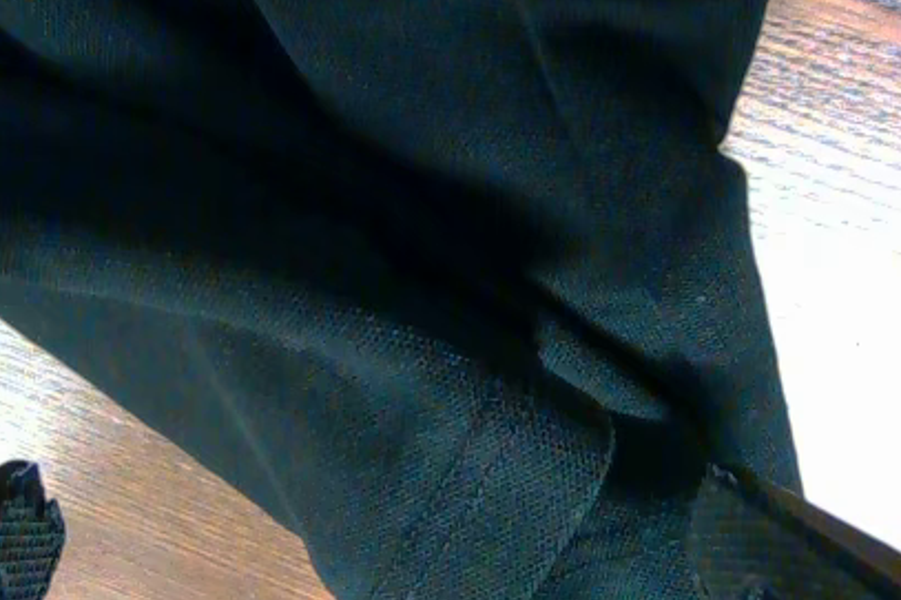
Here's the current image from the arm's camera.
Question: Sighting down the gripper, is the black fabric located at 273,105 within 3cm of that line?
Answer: no

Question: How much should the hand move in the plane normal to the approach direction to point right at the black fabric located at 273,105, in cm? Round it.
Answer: left by 2, up by 4

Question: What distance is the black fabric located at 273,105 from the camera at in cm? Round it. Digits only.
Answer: 13

